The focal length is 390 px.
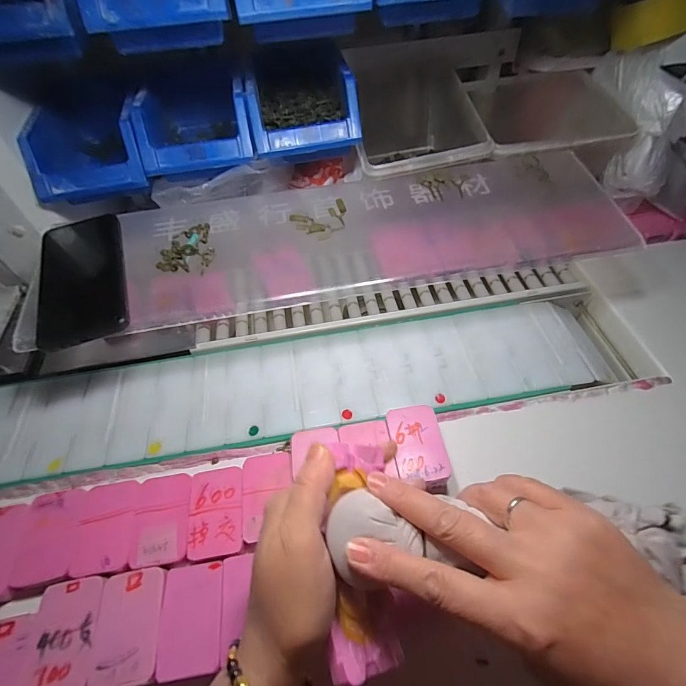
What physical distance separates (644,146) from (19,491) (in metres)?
0.806

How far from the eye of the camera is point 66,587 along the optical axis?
0.972 feet

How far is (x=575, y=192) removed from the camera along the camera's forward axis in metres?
0.496

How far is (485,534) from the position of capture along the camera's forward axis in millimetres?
191

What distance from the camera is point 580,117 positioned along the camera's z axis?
536mm

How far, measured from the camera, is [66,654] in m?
0.273

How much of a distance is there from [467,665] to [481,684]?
1.3 centimetres

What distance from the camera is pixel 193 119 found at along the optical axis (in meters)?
0.551

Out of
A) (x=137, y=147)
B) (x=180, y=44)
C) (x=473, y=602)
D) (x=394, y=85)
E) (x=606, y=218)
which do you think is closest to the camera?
(x=473, y=602)

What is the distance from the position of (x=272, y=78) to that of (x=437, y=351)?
41.7cm

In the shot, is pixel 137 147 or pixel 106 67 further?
pixel 106 67

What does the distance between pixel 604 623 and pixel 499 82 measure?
2.256 feet

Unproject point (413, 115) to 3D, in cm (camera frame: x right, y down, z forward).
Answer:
(11.0, -35.8, 60.7)

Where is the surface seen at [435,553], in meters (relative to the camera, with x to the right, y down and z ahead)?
(0.050, 0.114, 0.208)

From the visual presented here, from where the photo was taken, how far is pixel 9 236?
1.509 feet

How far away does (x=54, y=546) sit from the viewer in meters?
0.320

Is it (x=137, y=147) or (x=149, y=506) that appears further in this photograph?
(x=137, y=147)

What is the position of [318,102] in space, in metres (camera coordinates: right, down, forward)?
(-0.033, -0.316, 0.506)

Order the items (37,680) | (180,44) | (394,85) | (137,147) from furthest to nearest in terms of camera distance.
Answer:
(394,85) → (137,147) → (180,44) → (37,680)

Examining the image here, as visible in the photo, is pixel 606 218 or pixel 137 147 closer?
pixel 137 147

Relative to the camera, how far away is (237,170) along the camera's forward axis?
0.450 meters

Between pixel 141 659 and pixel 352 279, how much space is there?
1.391 ft

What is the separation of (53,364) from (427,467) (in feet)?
1.464
